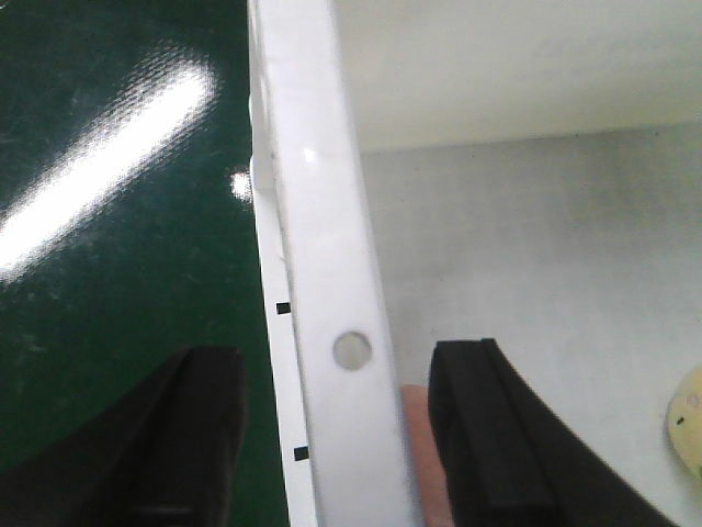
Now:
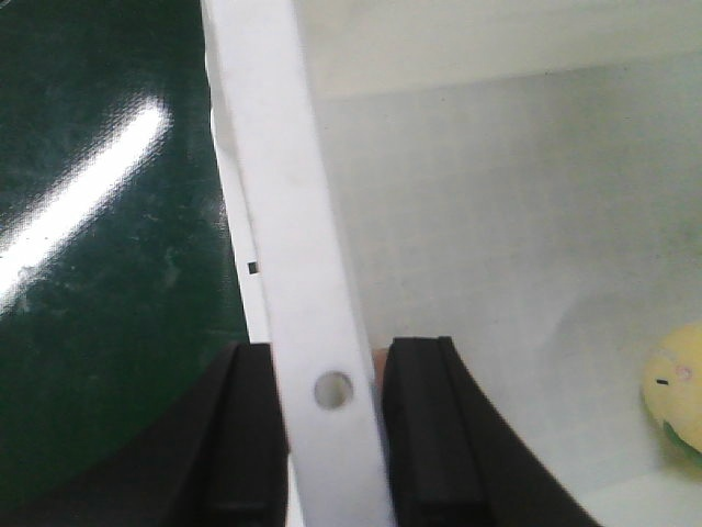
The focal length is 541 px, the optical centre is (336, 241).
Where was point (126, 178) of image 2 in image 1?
[163, 142]
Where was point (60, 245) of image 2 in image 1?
[81, 214]
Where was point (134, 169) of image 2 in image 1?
[172, 133]
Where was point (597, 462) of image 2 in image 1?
out of view
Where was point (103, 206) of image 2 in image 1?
[134, 173]
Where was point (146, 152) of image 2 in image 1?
[188, 113]
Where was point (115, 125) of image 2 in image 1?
[155, 79]
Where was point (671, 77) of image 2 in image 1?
out of view
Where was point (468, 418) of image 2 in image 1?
on the gripper
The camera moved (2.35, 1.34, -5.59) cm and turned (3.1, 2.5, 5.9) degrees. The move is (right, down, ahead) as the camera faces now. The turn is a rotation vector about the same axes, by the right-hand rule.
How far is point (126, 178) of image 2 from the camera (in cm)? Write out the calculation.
In image 1: (163, 142)
Lens distortion: small
Without the rotation = (163, 142) rotated by (-3.1, -2.5, -5.9) degrees = (130, 190)
Disparity in y = 190 − 178 = 12 px
Pixels from centre = 190 − 241 = -51 px
Depth = (focal length × move down − pixels from centre × move ahead) / disparity = (541 × 1.34 − (-51) × (-5.59)) / 12 = (724.94 − 285.09) / 12 = 439.85 / 12 = 36.7 cm
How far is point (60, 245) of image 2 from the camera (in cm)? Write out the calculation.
In image 1: (81, 214)
Lens distortion: small
Without the rotation = (81, 214) rotated by (-3.1, -2.5, -5.9) degrees = (52, 271)
Disparity in y = 271 − 245 = 26 px
Pixels from centre = 271 − 241 = 30 px
Depth = (focal length × move down − pixels from centre × move ahead) / disparity = (541 × 1.34 − 30 × (-5.59)) / 26 = (724.94 − (-167.7)) / 26 = 892.64 / 26 = 34.3 cm
